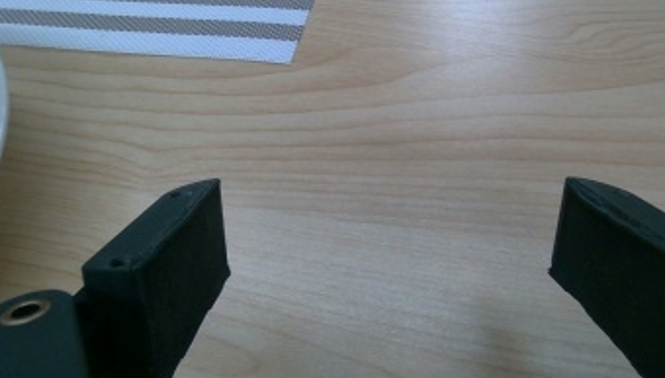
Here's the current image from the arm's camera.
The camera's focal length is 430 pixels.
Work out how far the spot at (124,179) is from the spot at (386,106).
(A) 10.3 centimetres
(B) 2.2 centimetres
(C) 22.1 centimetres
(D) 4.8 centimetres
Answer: A
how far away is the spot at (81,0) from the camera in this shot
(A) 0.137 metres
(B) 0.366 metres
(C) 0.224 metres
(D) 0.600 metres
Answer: C
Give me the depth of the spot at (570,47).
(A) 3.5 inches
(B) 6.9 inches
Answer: B
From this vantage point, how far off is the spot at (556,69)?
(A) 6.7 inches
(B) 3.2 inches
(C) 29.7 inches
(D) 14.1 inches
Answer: A
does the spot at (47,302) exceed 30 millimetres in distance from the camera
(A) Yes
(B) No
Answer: A
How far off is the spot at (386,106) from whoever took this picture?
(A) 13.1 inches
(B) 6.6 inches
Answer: B
